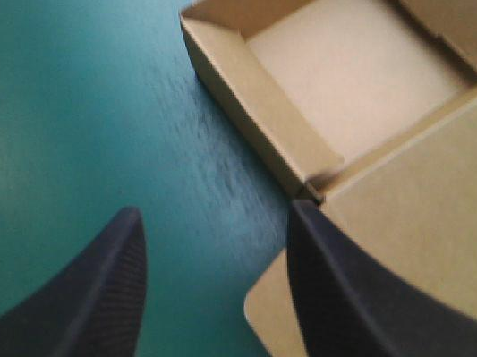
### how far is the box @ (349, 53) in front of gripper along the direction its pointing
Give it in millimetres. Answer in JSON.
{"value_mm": 373}

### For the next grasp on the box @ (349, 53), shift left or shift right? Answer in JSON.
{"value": "right"}

